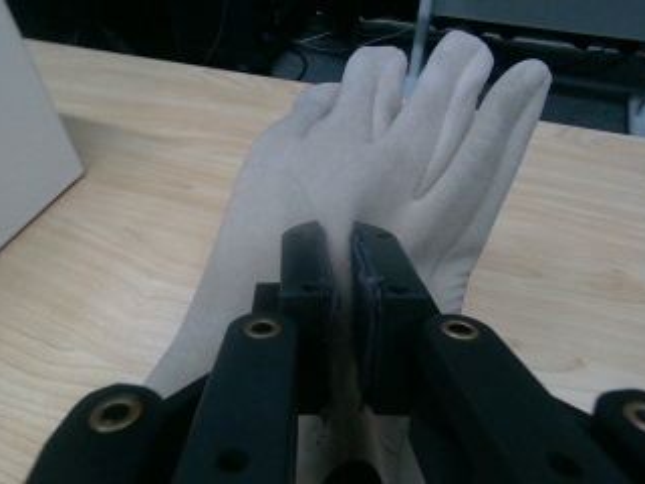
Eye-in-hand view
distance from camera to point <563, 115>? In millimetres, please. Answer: about 1546mm
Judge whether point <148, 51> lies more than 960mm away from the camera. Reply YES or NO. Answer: YES
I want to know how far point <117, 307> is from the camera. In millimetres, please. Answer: about 270mm
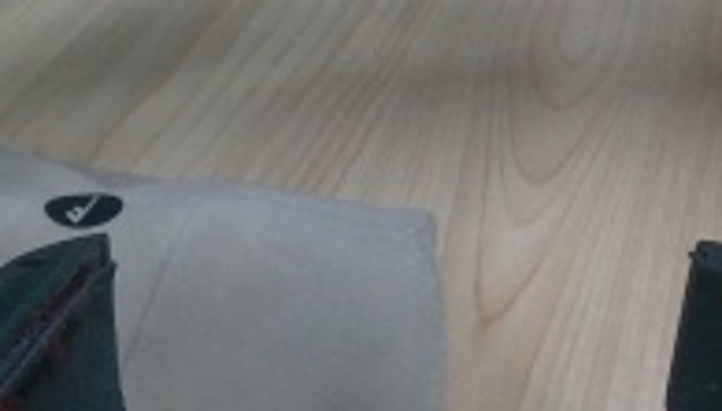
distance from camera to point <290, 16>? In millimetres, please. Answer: about 261mm
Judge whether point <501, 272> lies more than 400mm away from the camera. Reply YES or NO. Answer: NO
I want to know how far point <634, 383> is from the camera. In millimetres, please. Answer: about 163mm
